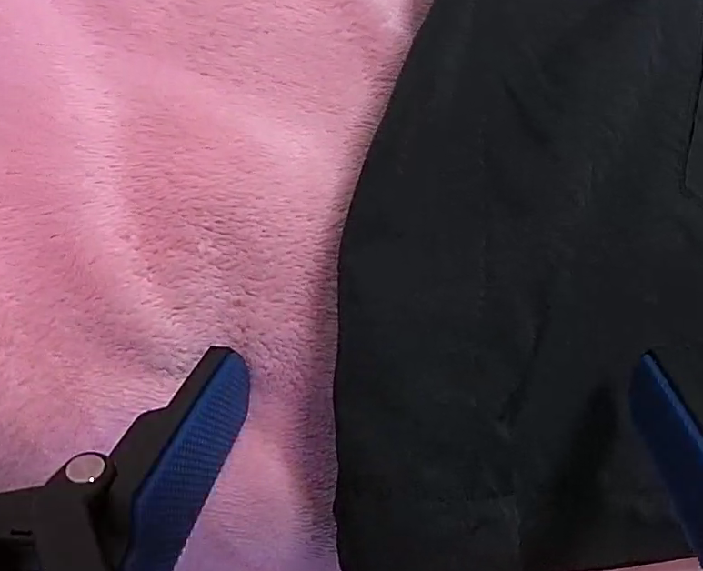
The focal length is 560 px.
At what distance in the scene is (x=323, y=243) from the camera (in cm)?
11.7

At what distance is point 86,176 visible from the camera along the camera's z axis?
4.30 inches

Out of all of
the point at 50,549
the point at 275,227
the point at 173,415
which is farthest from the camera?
the point at 275,227

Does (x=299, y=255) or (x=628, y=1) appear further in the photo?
(x=628, y=1)

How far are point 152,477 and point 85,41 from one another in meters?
0.10

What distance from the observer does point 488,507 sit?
0.10m

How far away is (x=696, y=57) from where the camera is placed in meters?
0.15

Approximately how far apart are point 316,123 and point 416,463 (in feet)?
0.25

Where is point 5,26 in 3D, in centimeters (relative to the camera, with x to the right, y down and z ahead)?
(-9.2, -6.0, 11.2)

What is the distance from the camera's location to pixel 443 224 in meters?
0.11

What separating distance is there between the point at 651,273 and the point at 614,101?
0.161 ft

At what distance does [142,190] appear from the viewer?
0.11 metres

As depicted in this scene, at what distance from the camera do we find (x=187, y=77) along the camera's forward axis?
0.392 ft

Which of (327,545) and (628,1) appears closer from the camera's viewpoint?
(327,545)

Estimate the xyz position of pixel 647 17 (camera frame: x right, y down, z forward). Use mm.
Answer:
(94, -85, 147)

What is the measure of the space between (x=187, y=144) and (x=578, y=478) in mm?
111

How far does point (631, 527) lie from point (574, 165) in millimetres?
89

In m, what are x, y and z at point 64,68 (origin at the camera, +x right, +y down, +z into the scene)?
(-0.070, -0.048, 0.114)

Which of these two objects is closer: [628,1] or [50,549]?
[50,549]

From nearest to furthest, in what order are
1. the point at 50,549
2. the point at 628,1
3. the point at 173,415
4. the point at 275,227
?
the point at 50,549
the point at 173,415
the point at 275,227
the point at 628,1

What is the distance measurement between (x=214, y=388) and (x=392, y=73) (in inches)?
3.36

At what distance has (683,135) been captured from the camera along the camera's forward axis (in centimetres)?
13.7

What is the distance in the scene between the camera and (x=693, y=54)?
148 millimetres
